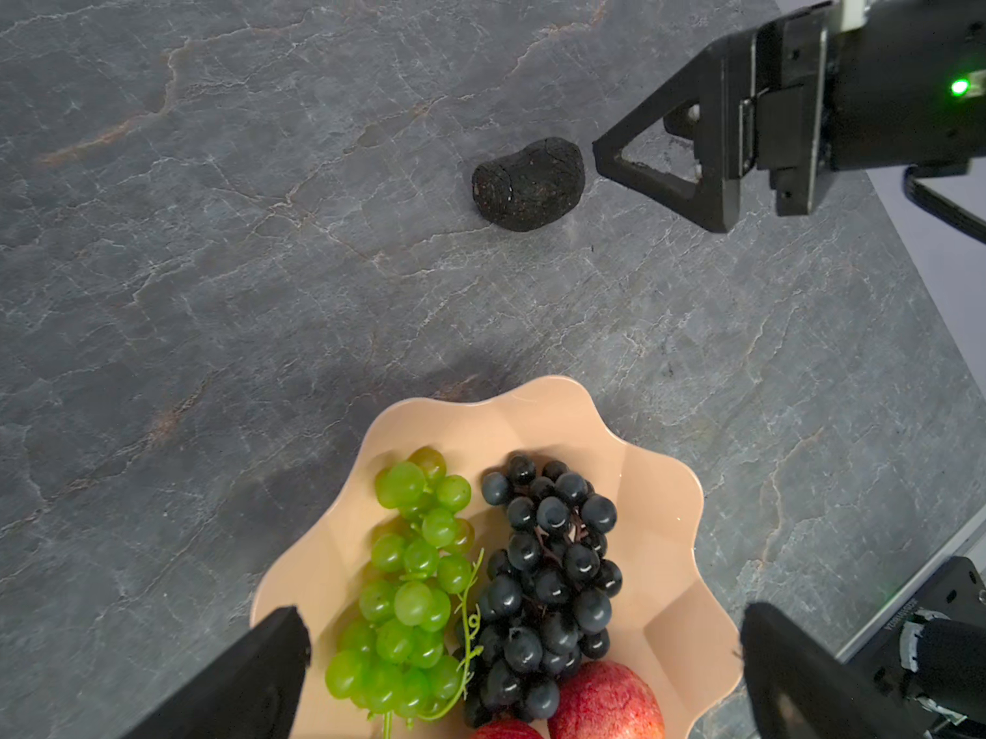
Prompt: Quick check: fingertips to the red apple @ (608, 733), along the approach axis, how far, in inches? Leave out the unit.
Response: 2.3

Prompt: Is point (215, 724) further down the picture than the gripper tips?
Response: yes

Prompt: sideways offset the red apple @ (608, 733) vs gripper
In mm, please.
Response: right: 48

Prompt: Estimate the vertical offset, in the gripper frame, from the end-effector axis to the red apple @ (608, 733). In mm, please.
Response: down: 150

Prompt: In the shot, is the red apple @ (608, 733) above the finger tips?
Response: no

